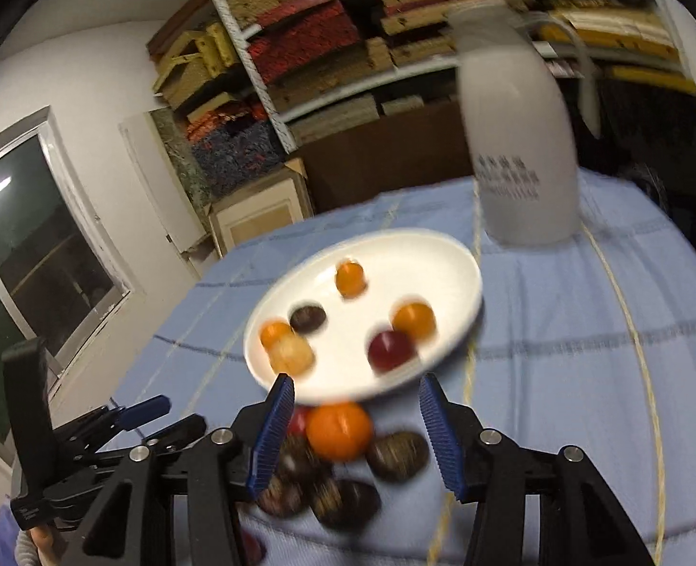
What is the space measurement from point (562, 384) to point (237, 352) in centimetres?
36.5

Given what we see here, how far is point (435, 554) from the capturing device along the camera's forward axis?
0.112 m

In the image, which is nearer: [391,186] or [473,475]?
[473,475]

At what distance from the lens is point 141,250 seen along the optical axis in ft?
3.886

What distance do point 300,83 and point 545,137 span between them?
1.081m

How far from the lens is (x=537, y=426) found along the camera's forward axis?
15.2 cm

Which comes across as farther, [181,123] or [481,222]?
[181,123]

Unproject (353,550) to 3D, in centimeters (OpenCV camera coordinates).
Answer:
(0.1, 17.0, 13.1)

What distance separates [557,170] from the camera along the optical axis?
0.242 meters

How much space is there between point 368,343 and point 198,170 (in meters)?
1.669

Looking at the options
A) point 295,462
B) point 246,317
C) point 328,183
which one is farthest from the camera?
point 328,183

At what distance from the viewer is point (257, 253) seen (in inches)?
25.54

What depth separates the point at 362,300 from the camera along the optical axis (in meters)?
0.342

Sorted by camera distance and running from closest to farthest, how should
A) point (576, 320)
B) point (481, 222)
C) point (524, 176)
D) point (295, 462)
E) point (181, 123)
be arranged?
point (295, 462) < point (576, 320) < point (524, 176) < point (481, 222) < point (181, 123)

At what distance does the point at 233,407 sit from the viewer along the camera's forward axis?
0.283 metres

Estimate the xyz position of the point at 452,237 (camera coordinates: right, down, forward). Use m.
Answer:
(0.145, -0.065, 0.390)

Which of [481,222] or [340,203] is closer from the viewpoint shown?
[481,222]

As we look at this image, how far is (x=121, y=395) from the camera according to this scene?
1.296 ft

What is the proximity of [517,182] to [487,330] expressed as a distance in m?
0.166

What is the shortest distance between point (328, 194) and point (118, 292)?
112.5 cm

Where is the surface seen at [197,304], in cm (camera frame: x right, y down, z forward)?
(-31.2, 4.0, 55.5)

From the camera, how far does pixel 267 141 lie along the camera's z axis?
1.272 meters

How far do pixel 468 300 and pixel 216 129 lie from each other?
5.140 ft
